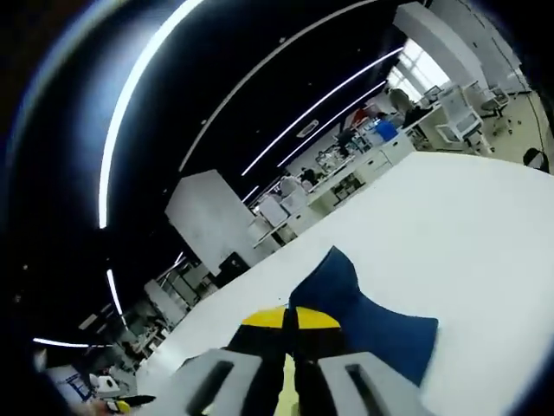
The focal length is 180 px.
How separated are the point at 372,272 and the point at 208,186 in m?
3.382

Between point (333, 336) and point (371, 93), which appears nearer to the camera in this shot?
point (333, 336)

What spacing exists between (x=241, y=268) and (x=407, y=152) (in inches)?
110.17

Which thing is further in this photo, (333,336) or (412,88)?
(412,88)

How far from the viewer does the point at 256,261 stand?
2955 mm

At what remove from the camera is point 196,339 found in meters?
0.671

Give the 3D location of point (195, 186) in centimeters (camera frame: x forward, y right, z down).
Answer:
(293.0, -165.6, -63.7)

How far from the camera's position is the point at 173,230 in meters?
3.359

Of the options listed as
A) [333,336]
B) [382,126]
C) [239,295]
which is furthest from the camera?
[382,126]

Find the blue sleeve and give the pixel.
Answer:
[372, 325]

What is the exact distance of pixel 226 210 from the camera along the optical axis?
3178mm

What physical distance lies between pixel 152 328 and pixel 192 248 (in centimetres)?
299.8

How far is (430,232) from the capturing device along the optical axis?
0.263m

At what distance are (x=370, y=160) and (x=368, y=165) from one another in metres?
0.072

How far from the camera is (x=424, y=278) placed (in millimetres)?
202

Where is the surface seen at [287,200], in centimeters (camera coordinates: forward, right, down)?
(244.4, 0.1, -29.1)

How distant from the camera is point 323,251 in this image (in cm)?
61.0

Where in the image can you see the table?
[467, 225]

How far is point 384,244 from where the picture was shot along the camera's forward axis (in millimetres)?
362
